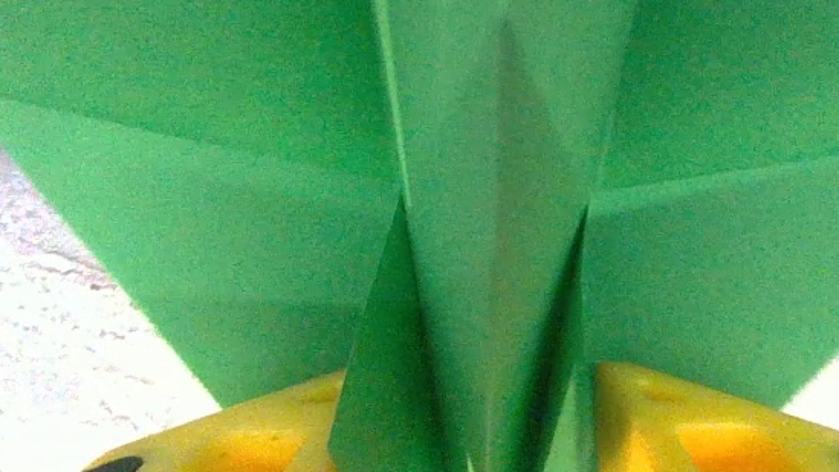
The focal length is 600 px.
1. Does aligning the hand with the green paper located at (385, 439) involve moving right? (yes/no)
No.
